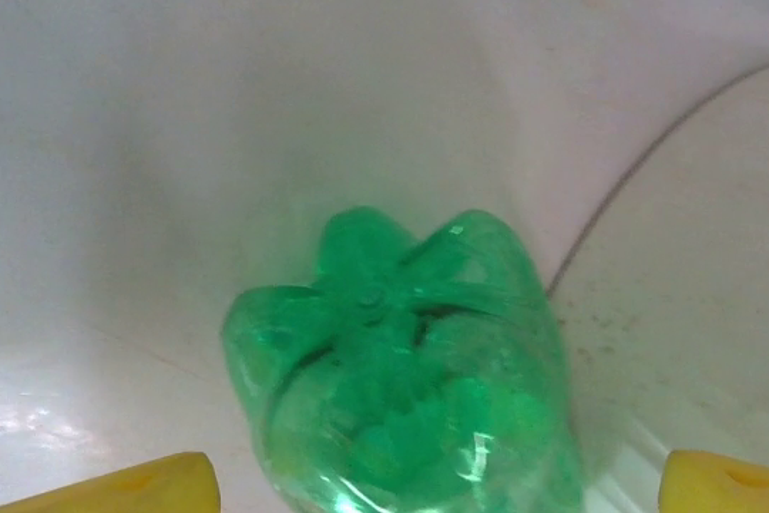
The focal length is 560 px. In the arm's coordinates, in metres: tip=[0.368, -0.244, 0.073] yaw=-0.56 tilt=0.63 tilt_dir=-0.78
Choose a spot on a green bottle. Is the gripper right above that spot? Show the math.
Green bottle: pixel (412, 413)
Going straight down, the gripper lands at: (435, 478)
Gap right in the picture: about -0.004 m
Gap up in the picture: about 0.015 m
Picture right, in the arm's axes = (cos(yaw), sin(yaw)) = (cos(-0.56), sin(-0.56)) = (0.847, -0.531)
Picture up, in the arm's axes = (-sin(yaw), cos(yaw)) = (0.531, 0.847)
Move = gap right * picture right + gap up * picture up = -0.004 * (0.847, -0.531) + 0.015 * (0.531, 0.847) = (0.005, 0.015) m
New position = tip + move = (0.368, -0.244) + (0.005, 0.015) = (0.373, -0.229) m
Distance to move = sqrt(0.005^2 + 0.015^2) = 0.016 m
Lined up (within 0.02 m)? 0.016 < 0.02, so yes
